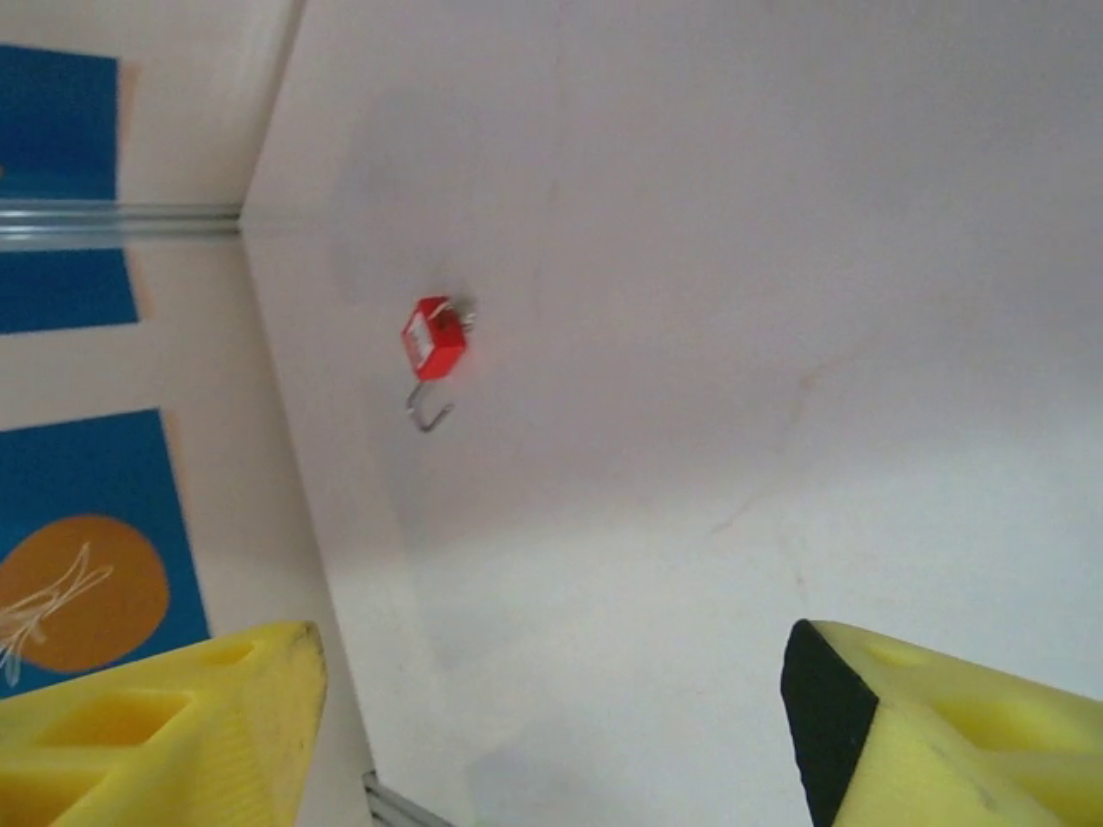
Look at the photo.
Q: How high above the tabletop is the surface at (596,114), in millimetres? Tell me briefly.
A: Its height is 0 millimeters.
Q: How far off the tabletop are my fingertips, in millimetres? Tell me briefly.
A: I'd estimate 164 millimeters.
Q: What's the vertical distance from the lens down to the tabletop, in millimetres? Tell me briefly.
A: The camera is at 213 millimeters.
